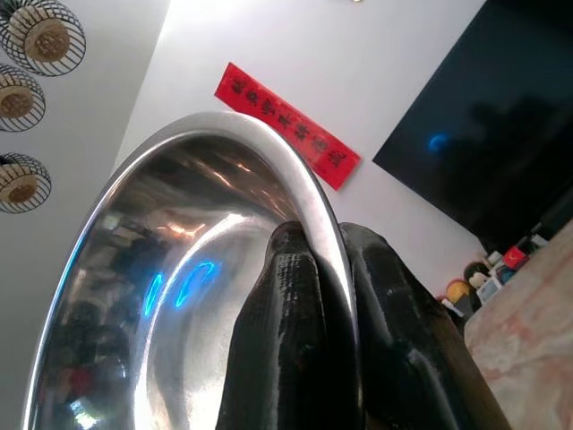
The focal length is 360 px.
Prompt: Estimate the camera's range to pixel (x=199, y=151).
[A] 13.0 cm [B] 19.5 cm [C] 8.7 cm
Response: A

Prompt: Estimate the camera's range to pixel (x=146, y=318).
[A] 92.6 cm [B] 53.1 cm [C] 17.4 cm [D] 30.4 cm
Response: C

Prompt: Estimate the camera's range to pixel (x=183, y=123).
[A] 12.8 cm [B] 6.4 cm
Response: A

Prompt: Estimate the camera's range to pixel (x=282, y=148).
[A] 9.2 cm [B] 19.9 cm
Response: A

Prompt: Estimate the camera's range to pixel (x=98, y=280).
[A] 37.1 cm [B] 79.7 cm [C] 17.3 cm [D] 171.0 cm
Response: C

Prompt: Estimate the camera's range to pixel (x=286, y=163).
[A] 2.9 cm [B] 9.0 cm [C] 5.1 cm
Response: B

